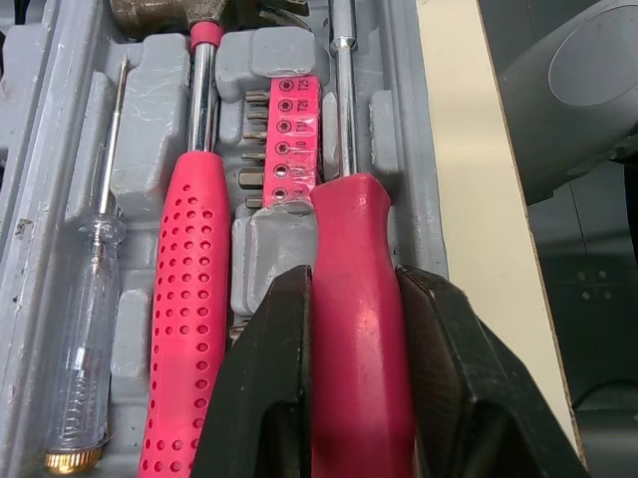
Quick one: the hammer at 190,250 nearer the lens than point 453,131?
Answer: yes
